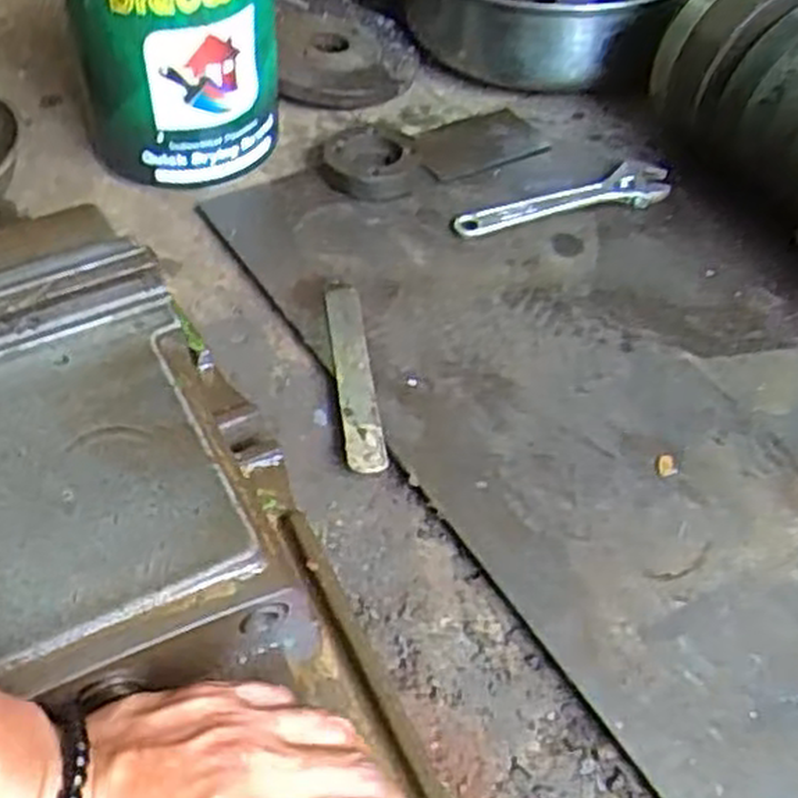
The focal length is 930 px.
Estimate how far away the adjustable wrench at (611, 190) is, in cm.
77.2
